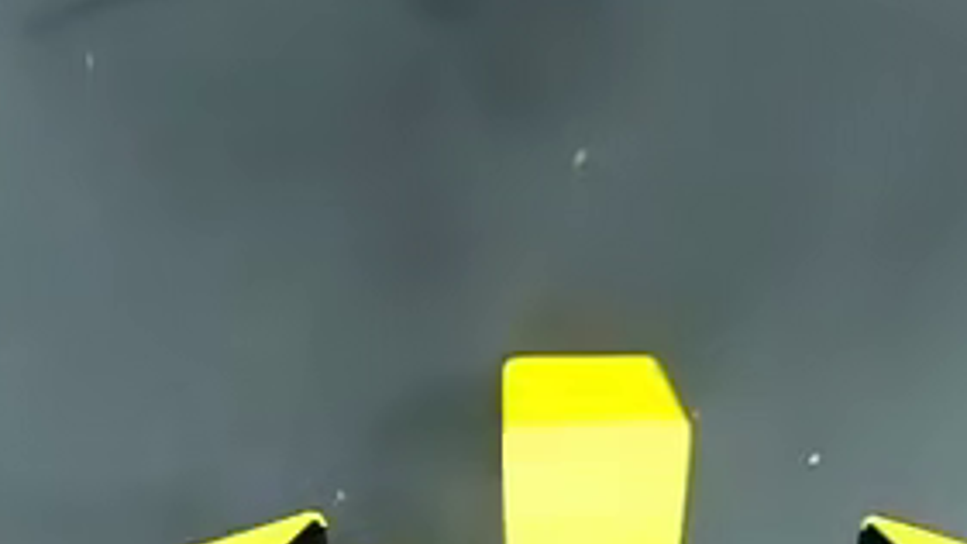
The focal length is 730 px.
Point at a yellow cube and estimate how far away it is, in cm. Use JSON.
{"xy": [600, 435], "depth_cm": 11.3}
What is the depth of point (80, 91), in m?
0.117
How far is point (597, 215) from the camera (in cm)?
13.5
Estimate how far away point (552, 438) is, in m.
0.112
